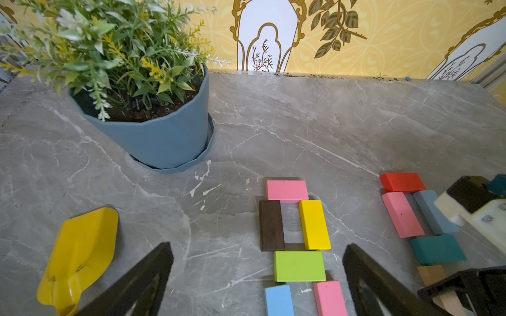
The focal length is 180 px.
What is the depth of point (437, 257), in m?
0.232
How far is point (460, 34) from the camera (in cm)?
42.9
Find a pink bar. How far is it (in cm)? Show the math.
Pixel: (406, 224)
Edge pixels: (392, 220), (412, 210)
Apparent size = √((412 − 392)² + (220 − 210)²) = 22 px
Physical size ≈ 3.4 cm
Depth = focal length × physical size / apparent size = 180 × 3.4 / 22 = 27.8 cm
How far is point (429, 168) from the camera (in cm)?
32.7
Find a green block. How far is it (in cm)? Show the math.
Pixel: (297, 266)
Edge pixels: (274, 266), (324, 266)
Apparent size = 324 − 274 = 50 px
Physical size ≈ 6.1 cm
Depth = focal length × physical size / apparent size = 180 × 6.1 / 50 = 22.0 cm
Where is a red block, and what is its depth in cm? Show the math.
Pixel: (398, 182)
Edge pixels: (382, 183), (422, 183)
Apparent size = 422 − 382 = 40 px
Physical size ≈ 6.4 cm
Depth = focal length × physical size / apparent size = 180 × 6.4 / 40 = 28.8 cm
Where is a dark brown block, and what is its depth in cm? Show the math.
Pixel: (269, 207)
Edge pixels: (260, 226), (282, 225)
Apparent size = √((282 − 260)² + (226 − 225)²) = 22 px
Physical size ≈ 2.9 cm
Depth = focal length × physical size / apparent size = 180 × 2.9 / 22 = 23.7 cm
